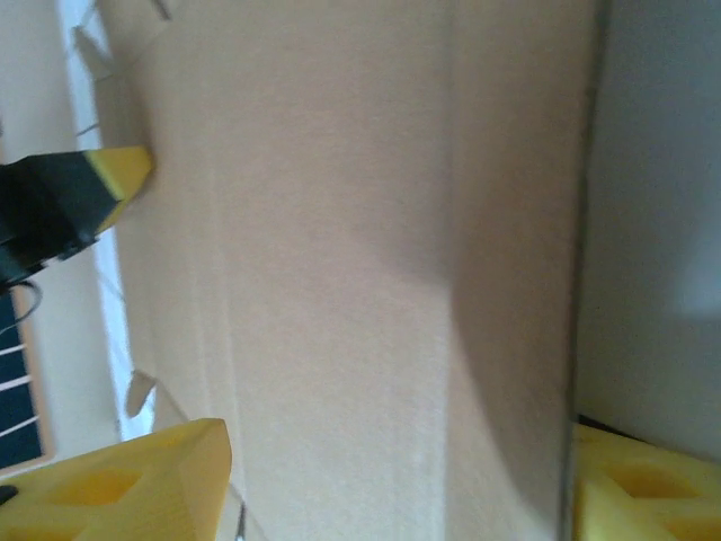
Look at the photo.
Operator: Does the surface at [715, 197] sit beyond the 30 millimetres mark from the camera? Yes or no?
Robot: Yes
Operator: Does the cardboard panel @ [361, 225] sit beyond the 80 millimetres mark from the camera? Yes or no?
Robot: Yes
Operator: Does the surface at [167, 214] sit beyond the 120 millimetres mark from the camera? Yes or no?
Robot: Yes
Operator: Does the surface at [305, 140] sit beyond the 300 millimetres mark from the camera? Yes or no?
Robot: No
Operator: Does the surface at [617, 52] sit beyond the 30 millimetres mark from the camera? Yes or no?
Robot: Yes
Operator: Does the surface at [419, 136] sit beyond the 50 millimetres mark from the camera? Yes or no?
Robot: Yes
